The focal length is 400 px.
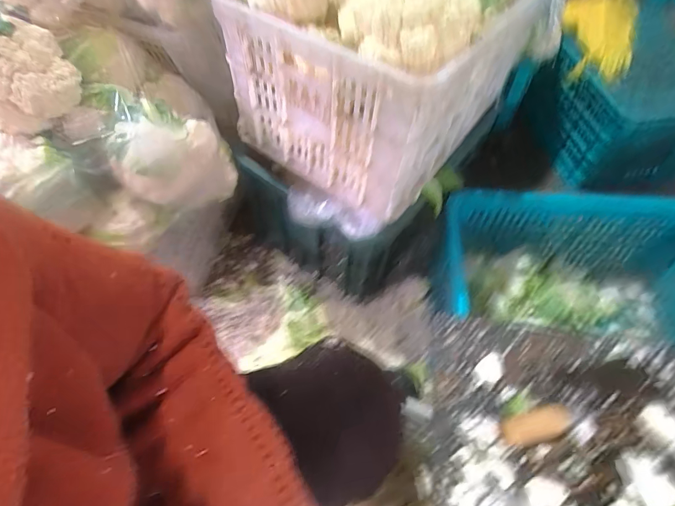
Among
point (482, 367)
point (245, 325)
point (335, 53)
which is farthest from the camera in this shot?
point (245, 325)

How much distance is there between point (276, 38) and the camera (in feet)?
1.594

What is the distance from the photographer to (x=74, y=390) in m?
0.219

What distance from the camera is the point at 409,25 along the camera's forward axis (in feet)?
1.410

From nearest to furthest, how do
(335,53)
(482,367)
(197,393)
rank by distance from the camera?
1. (197,393)
2. (335,53)
3. (482,367)

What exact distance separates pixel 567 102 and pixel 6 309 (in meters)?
1.229

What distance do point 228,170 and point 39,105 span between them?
28.9 cm

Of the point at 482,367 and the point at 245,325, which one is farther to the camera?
the point at 245,325

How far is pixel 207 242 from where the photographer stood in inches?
38.75

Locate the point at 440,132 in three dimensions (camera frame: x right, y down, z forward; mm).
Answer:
(154, -181, 585)

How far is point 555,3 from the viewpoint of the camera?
0.897 m

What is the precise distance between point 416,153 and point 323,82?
16.2 centimetres

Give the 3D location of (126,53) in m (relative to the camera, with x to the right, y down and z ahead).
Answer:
(-0.331, -0.315, 0.599)

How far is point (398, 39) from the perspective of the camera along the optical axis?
0.443 metres

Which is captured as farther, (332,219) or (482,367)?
(332,219)

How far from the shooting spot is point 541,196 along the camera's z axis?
76.7 centimetres

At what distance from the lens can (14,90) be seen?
0.465 m

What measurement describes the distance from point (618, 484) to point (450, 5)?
0.549 metres

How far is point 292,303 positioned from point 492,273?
45.0 centimetres

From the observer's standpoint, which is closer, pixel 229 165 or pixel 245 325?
pixel 229 165

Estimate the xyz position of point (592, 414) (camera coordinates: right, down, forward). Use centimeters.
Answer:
(29.6, 18.5, 48.5)

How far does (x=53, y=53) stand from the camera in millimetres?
507

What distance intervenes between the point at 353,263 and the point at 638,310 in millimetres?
647
